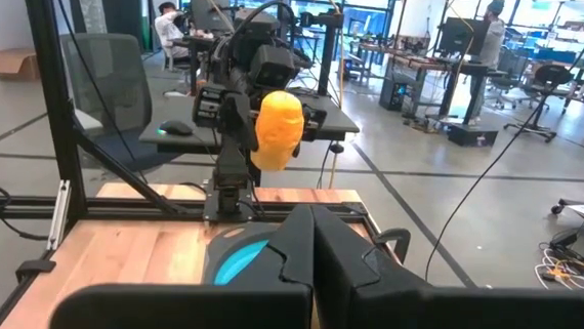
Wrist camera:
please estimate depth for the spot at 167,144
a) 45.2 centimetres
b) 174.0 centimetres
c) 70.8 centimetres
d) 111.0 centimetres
d
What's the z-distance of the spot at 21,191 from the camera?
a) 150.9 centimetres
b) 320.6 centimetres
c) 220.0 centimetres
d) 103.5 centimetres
c
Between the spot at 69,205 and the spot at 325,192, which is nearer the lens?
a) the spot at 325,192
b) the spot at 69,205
b
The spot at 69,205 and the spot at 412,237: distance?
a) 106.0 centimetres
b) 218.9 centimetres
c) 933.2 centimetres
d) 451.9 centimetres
b
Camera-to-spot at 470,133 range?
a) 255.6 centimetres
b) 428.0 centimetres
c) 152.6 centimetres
b
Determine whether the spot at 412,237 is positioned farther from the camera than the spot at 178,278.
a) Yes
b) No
a
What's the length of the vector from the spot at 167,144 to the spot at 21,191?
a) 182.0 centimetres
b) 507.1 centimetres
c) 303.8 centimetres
a
